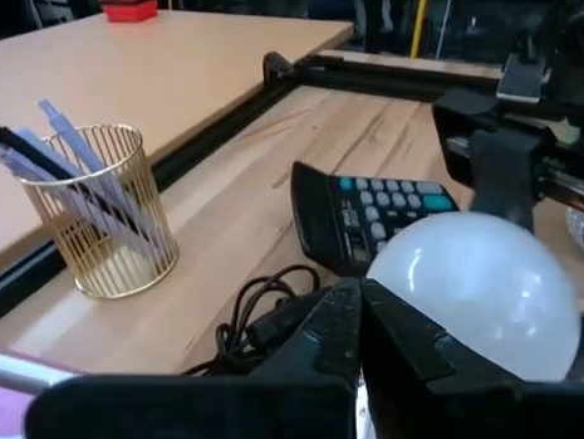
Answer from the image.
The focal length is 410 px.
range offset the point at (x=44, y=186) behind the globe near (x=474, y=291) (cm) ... 12
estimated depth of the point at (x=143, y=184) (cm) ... 28
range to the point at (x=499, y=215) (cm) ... 17
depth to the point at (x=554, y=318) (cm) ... 11
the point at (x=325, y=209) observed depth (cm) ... 31
